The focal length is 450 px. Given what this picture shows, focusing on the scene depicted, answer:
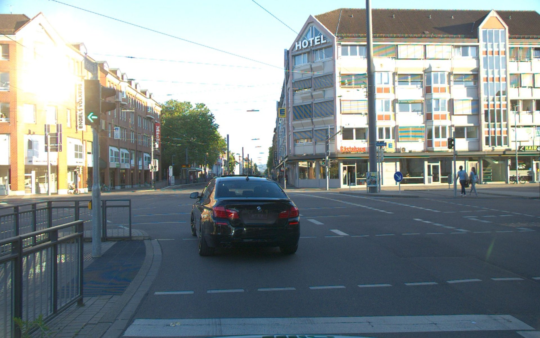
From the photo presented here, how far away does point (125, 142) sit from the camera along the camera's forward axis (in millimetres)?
77212

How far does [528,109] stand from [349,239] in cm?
5385

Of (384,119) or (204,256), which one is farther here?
(384,119)

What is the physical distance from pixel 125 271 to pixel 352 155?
45785 millimetres

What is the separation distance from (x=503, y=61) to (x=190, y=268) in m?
56.9

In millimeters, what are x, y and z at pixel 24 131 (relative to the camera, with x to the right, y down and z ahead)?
(-27771, -3721, 50477)

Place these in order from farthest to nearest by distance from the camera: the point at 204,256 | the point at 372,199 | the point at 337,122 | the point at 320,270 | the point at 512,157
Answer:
the point at 512,157 > the point at 337,122 > the point at 372,199 > the point at 204,256 > the point at 320,270

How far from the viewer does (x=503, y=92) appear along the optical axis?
54.5m

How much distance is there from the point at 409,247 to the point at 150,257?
5.23 m

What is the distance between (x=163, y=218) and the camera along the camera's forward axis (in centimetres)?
1665

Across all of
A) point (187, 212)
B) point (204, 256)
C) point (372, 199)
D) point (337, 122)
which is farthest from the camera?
point (337, 122)

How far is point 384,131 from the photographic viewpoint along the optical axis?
52582 millimetres

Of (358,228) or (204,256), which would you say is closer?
(204,256)

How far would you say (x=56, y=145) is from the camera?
5330 cm

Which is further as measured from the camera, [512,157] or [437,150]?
[512,157]

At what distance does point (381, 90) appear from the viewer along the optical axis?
52.7 meters

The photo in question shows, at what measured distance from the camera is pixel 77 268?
16.8 ft

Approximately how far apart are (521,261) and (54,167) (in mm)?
60787

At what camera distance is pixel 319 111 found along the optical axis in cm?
5339

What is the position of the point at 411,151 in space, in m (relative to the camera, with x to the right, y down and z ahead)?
(16.00, -1.70, 52.95)

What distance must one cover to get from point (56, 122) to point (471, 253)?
5389 cm

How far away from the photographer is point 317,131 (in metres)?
53.9

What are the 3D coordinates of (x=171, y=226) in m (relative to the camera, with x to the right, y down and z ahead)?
(-3.07, 1.71, 13.51)
